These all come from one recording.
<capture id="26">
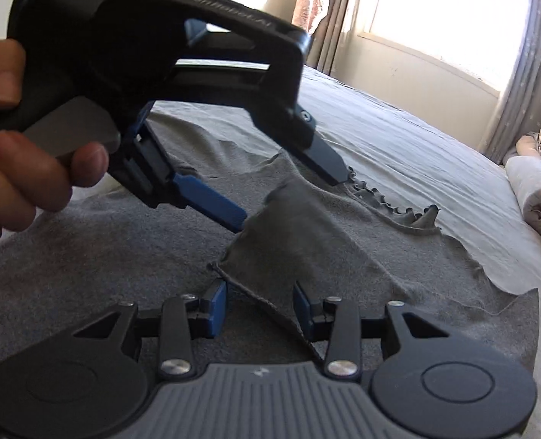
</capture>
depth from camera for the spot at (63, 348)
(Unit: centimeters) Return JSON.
{"answer_cm": 5.2}

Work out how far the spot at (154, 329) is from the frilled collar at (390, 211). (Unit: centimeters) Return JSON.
{"answer_cm": 29.4}

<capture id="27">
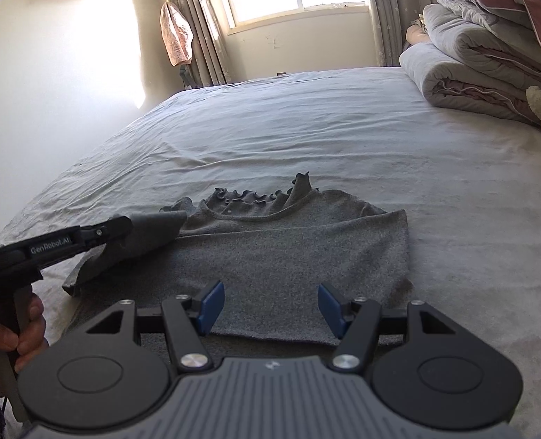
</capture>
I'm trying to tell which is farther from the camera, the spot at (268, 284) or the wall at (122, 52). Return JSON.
{"answer": "wall at (122, 52)"}

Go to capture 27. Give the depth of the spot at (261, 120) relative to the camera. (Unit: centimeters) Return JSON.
{"answer_cm": 64.1}

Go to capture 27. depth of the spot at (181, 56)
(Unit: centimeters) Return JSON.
{"answer_cm": 193.7}

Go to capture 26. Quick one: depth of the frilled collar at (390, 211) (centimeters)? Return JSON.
{"answer_cm": 31.4}

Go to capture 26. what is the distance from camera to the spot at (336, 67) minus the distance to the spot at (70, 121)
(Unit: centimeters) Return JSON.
{"answer_cm": 219.4}

